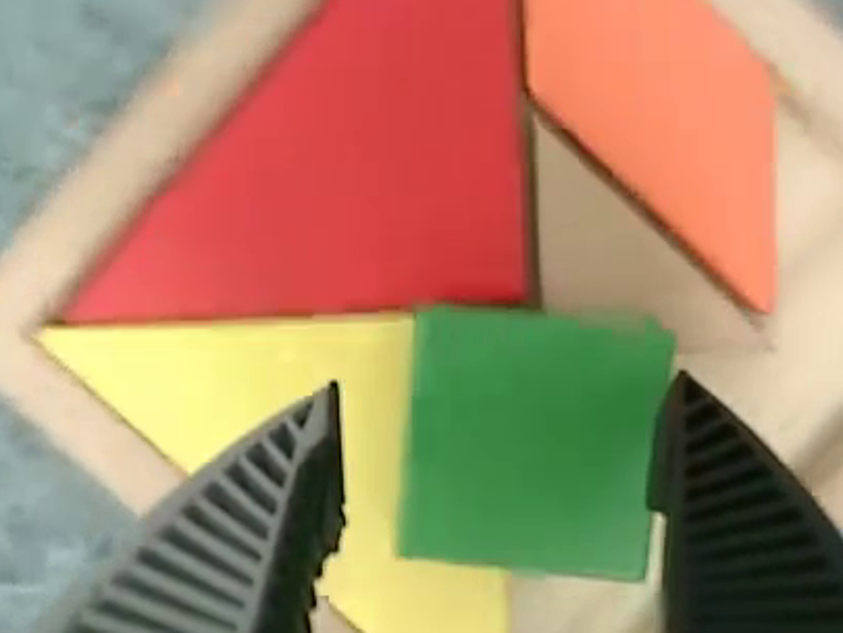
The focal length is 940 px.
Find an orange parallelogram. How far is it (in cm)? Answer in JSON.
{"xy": [654, 88], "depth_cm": 13.5}
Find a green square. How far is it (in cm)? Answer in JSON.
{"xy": [527, 442], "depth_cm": 13.0}
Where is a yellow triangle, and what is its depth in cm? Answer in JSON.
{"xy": [236, 380], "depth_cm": 14.2}
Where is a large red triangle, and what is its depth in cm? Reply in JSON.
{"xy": [342, 150], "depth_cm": 13.8}
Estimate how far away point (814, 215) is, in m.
0.14
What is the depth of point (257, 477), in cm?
10.4
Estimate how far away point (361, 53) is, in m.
0.14
